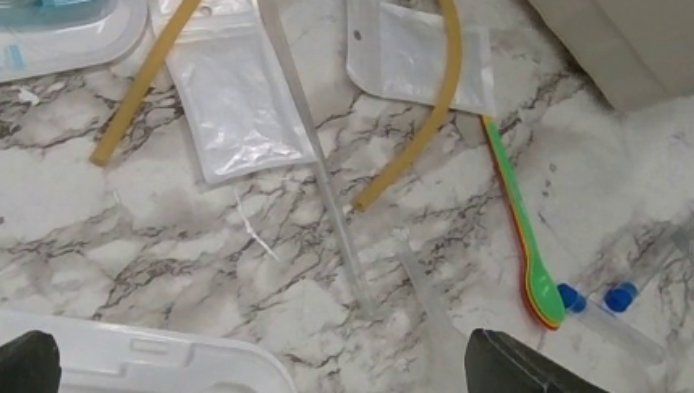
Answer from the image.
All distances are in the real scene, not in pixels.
The straight-line distance between pixel 148,298 and pixel 484,303 is 0.18 m.
From pixel 52,193 to pixel 167,157 it is 0.05 m.
Relative to the camera, pixel 151,338 sits at a depth of 0.28 m.
In this image, the depth of pixel 148,298 is roughly 0.30 m.
The distance from the camera to pixel 330,272 comes out to 0.35 m.
Pixel 516,230 has a depth from the camera of 0.41 m.
Taking depth into account, pixel 516,230 and pixel 330,272 are 0.12 m apart.
